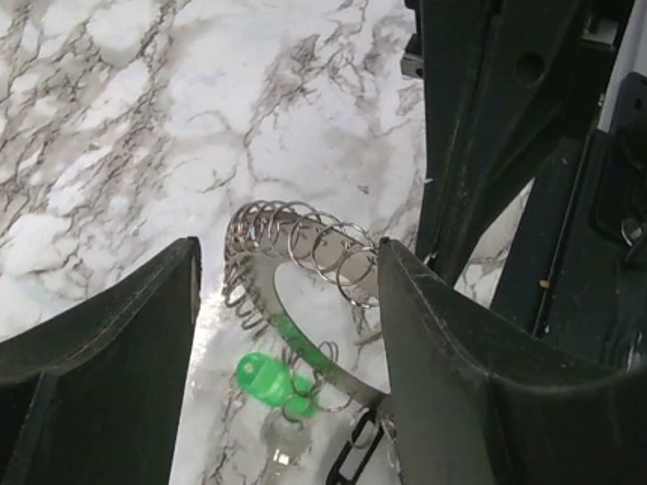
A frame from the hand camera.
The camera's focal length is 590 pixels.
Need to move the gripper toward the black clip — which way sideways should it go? right
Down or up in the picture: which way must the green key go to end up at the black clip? down
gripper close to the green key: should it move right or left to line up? left
